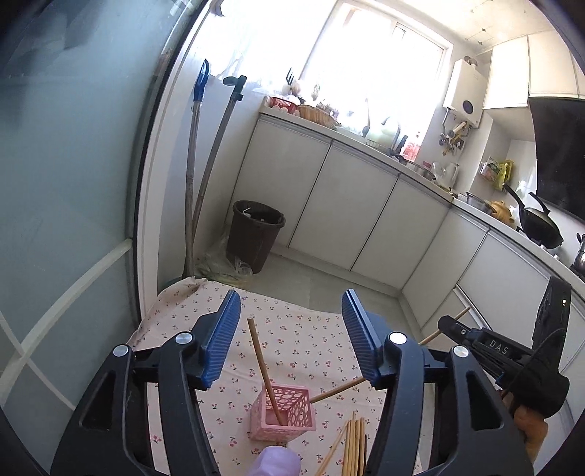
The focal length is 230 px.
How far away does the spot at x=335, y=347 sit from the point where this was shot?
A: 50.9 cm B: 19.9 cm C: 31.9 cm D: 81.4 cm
A
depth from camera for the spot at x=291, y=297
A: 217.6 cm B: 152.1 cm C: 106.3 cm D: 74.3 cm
C
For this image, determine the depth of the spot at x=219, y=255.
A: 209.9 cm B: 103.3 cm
B
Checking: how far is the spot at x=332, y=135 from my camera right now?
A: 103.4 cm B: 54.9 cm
A
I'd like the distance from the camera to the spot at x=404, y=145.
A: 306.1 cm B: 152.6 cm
B
